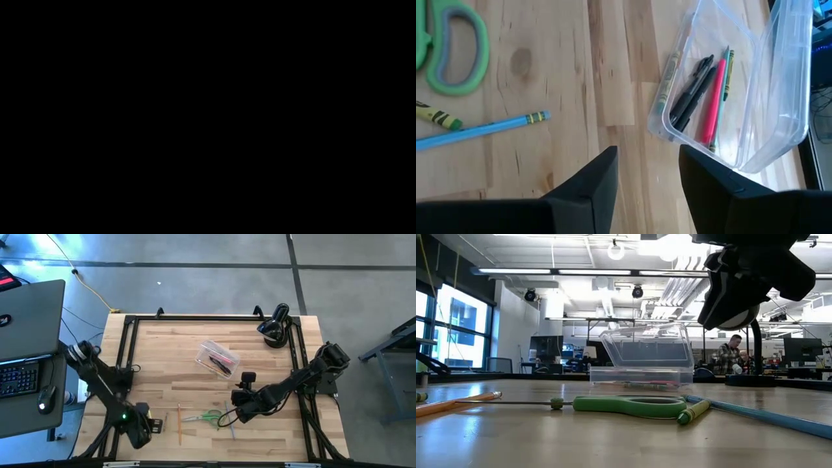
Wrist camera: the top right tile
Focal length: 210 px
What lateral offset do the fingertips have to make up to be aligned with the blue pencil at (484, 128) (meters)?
0.119 meters left
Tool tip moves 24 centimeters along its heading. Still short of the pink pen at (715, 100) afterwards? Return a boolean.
false
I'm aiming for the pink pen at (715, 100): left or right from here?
right
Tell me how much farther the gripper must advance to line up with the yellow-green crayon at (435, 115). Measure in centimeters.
3.9 centimeters
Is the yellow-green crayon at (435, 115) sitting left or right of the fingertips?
left
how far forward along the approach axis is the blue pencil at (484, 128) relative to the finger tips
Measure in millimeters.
48 millimeters
